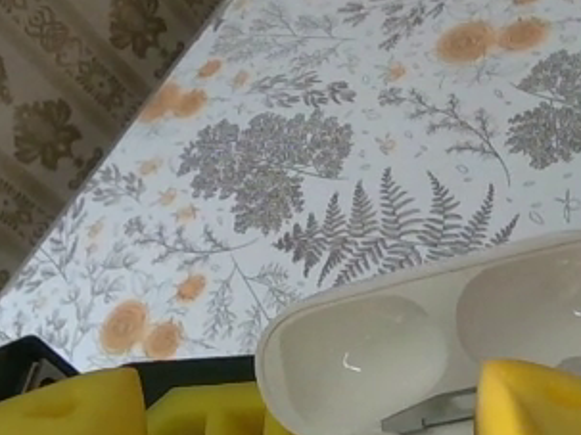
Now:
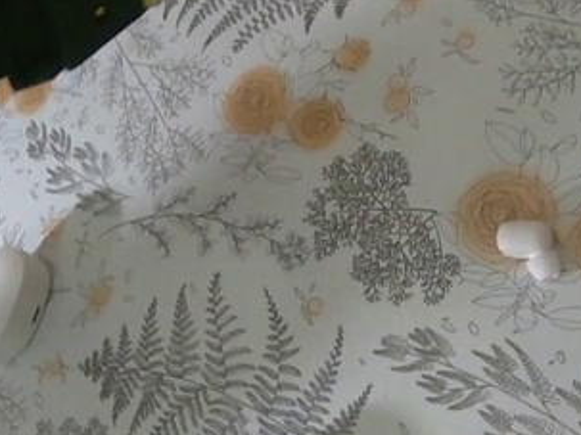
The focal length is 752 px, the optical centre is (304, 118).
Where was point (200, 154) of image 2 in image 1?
hidden
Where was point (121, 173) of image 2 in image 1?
out of view
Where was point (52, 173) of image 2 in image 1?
hidden
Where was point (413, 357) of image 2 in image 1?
out of view
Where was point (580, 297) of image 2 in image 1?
out of view
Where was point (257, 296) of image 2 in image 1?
out of view
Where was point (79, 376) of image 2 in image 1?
out of view
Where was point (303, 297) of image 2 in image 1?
out of view
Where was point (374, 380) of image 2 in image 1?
out of view
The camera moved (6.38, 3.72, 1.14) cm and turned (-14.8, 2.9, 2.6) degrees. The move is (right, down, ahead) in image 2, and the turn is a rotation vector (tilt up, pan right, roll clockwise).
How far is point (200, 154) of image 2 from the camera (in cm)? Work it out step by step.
In image 1: hidden, so can't triangulate
Depth ≈ 40.0 cm
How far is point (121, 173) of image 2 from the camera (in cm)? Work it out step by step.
In image 1: out of view, so can't triangulate
Depth ≈ 42.1 cm
